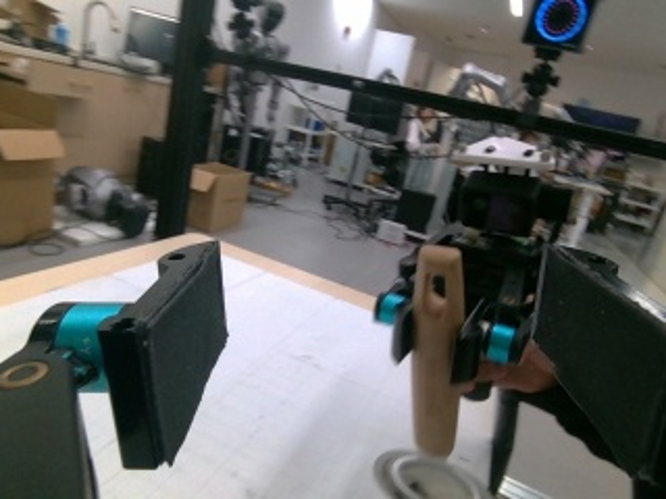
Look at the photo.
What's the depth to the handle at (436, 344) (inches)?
~7.5 in.
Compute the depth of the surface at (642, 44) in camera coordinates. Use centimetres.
~469.6 cm.
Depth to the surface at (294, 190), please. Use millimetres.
~4411 mm.
